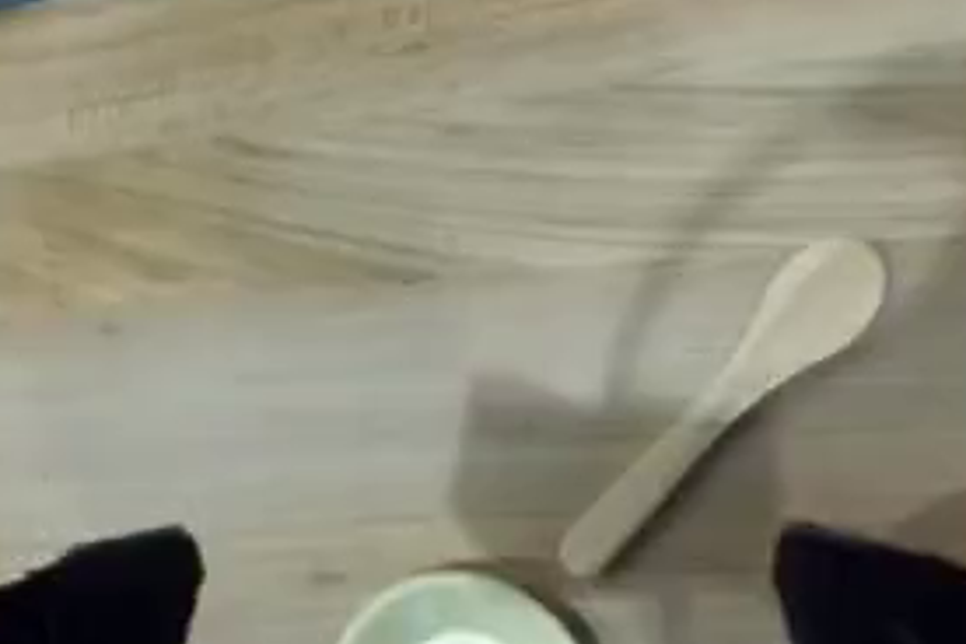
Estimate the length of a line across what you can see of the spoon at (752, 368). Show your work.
Physical span ≈ 11.1 cm
Edges: (561, 560), (873, 248)
Span in pixels = √((873 − 561)² + (560 − 248)²) = 441 px
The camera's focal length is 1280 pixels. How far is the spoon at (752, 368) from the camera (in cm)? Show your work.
Depth = focal length × physical span ÷ span in pixels = 1280 × 11.1 ÷ 441 = 32.2 cm
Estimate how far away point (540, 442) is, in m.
0.344
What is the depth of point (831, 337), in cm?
31.5
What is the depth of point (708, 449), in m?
0.328
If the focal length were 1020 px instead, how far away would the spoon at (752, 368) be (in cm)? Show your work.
Depth = focal length × physical span ÷ span in pixels = 1020 × 11.1 ÷ 441 = 25.7 cm
